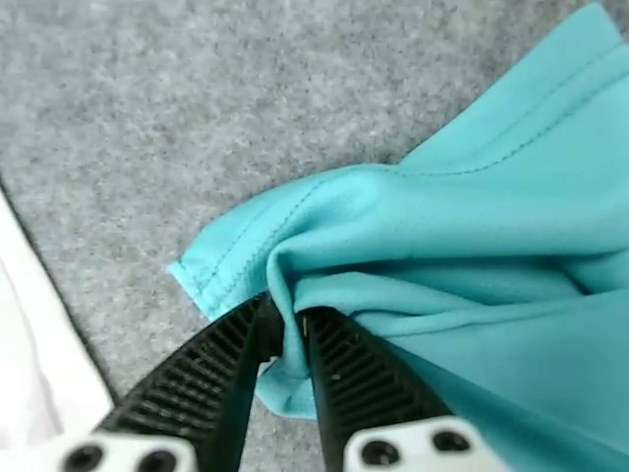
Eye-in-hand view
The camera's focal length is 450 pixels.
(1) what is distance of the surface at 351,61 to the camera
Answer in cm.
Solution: 12.8
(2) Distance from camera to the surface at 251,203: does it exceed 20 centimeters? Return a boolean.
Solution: False
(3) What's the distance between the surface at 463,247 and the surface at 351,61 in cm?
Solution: 6.1
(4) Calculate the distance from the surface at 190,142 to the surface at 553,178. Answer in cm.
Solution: 10.1
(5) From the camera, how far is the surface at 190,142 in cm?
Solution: 13.4
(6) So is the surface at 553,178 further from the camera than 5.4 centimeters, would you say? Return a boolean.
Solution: True
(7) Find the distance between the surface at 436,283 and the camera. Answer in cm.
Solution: 12.9
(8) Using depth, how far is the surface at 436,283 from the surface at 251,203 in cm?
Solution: 5.8
